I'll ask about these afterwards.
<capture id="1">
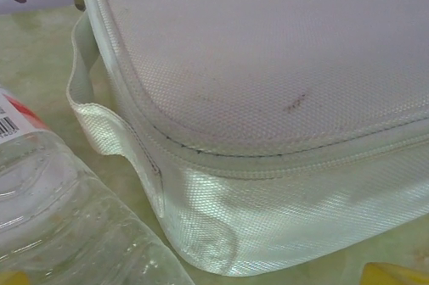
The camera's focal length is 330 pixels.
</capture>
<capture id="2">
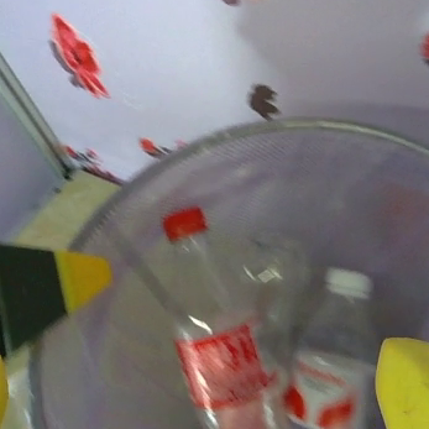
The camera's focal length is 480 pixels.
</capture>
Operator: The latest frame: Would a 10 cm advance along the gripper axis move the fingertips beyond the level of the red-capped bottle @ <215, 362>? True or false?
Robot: false
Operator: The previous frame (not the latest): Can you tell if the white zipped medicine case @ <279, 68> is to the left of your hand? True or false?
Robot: false
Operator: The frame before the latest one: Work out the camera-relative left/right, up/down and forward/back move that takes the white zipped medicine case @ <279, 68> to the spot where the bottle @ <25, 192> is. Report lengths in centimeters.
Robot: 10.3 cm to the left, 4.8 cm down, 1.1 cm forward
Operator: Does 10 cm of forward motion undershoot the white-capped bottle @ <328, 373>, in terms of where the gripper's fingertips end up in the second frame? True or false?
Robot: true
